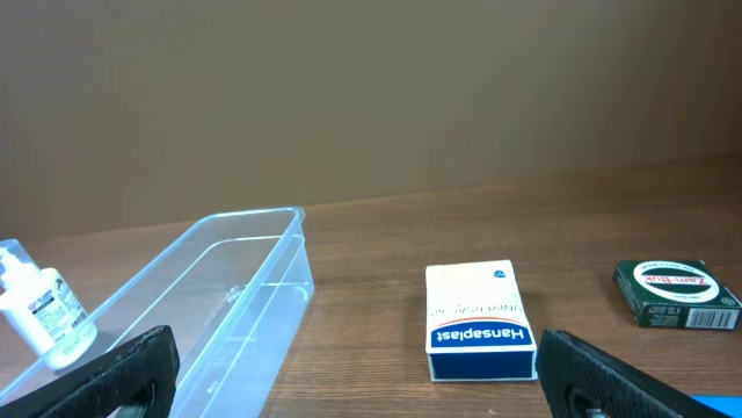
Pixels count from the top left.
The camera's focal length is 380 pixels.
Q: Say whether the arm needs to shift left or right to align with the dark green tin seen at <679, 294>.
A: Right
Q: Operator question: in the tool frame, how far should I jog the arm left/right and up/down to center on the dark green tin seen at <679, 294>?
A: Right: 24.9 cm, down: 11.6 cm
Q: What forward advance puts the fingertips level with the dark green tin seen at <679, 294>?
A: 17.3 cm
